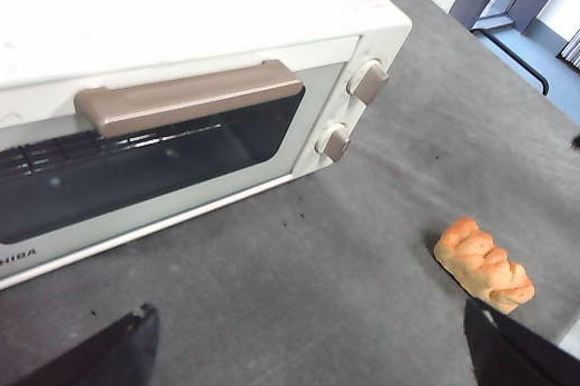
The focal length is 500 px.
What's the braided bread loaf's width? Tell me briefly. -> About 2.2 inches across.
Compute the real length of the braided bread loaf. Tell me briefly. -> Estimated 4.0 inches.
